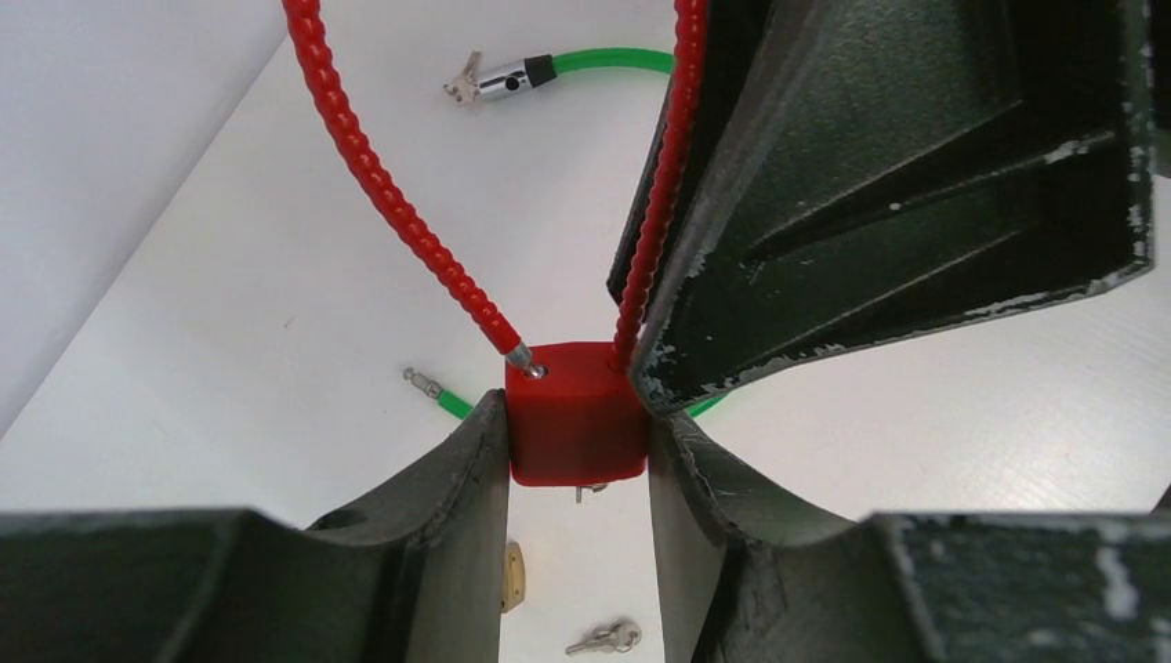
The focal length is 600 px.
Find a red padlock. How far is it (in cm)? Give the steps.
Position in the image: (579, 420)
Endpoints: (572, 342), (583, 485)
Apparent size = √((583 − 572)² + (485 − 342)²) = 143 px
Actual size ≈ 3.4 cm
Depth = focal length × actual size / apparent size = 600 × 3.4 / 143 = 14.3 cm
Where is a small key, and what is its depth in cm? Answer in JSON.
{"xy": [616, 638], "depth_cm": 36.2}
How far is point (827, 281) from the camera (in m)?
0.10
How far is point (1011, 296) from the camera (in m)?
0.09
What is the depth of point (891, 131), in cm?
9.0
